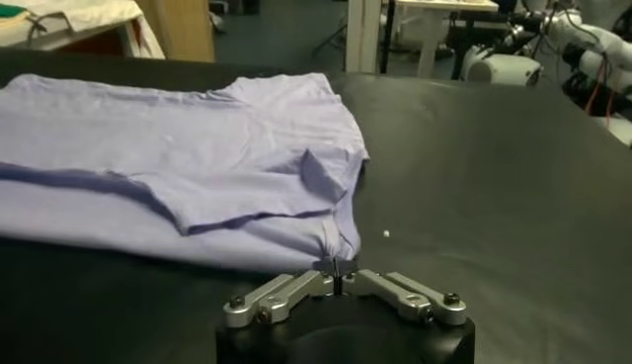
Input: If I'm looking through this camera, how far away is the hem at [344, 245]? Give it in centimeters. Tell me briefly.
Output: Depth: 26.4 centimeters.
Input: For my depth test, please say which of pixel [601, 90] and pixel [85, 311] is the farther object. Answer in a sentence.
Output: Pixel [601, 90], it's more distant.
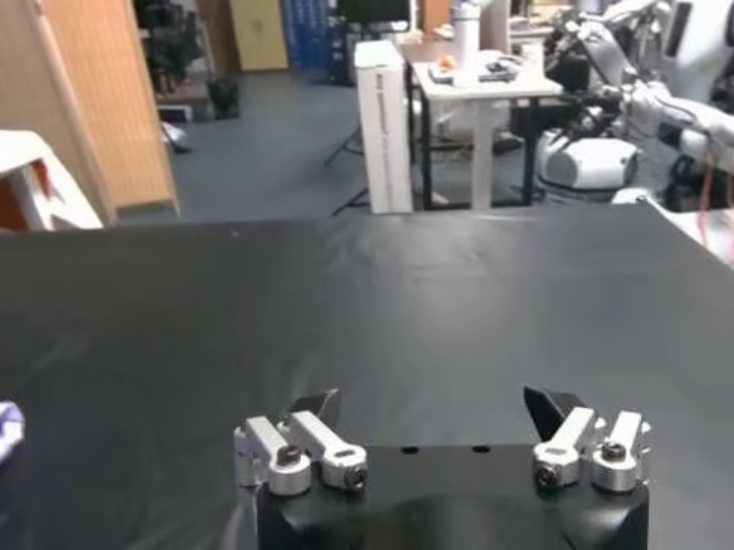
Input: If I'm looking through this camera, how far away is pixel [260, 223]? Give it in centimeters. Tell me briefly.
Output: Depth: 62.1 centimeters.
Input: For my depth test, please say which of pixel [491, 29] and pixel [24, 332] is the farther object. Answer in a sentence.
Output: Pixel [491, 29], it's more distant.
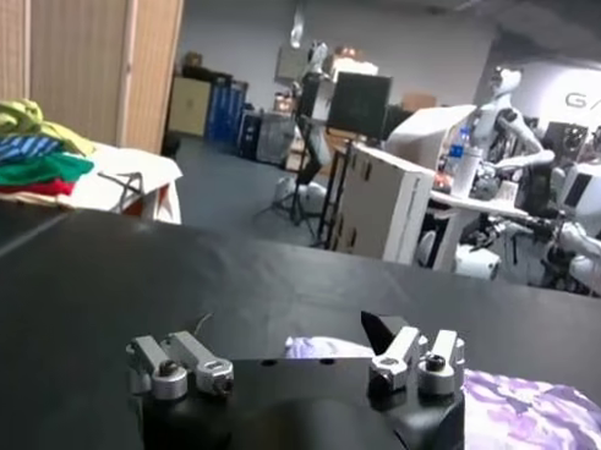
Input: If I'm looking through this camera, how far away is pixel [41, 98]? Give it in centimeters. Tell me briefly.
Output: Depth: 195.3 centimeters.
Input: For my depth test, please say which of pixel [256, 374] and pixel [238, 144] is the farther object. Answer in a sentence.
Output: Pixel [238, 144], it's more distant.
